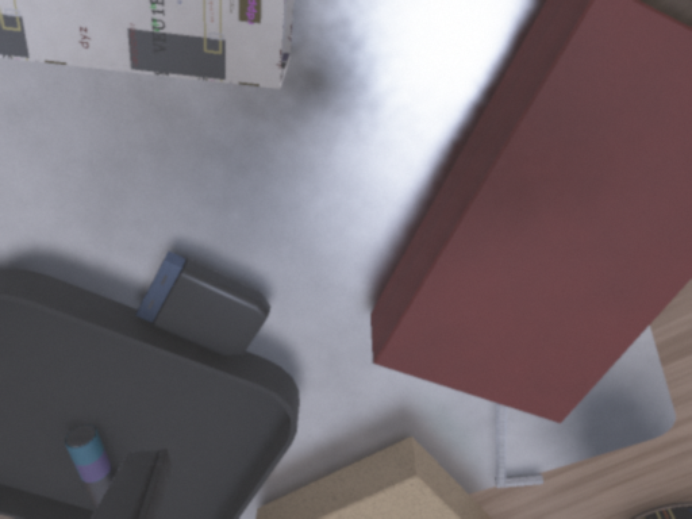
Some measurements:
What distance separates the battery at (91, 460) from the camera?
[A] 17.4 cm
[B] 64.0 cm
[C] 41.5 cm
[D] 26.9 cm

[D]

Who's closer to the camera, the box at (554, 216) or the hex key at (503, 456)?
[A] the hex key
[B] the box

[B]

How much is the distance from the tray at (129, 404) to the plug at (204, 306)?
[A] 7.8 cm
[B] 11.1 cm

[A]

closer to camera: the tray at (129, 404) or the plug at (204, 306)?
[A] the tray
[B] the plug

[B]

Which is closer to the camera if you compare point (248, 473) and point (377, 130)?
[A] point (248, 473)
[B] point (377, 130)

[B]

